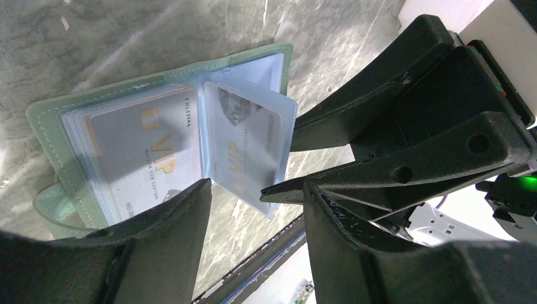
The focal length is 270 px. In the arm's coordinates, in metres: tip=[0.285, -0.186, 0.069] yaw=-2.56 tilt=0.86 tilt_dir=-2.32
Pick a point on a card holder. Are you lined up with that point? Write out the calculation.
Card holder: pixel (241, 82)
Spot straight below the gripper: (199, 146)
Error right in the picture ≈ 0.023 m
Error up in the picture ≈ 0.041 m
Picture right, in the arm's axes = (cos(yaw), sin(yaw)) = (cos(-2.56), sin(-2.56)) = (-0.836, -0.549)
Picture up, in the arm's axes = (-sin(yaw), cos(yaw)) = (0.549, -0.836)
Move = error right × picture right + error up × picture up = 0.023 × (-0.836, -0.549) + 0.041 × (0.549, -0.836) = (0.003, -0.047) m
Goal = tip + move = (0.285, -0.186) + (0.003, -0.047) = (0.288, -0.233) m
Length of the move = √(0.003² + (-0.047)²) = 0.047 m
Lined up (within 0.02 m)? 0.047 ≥ 0.02, so no
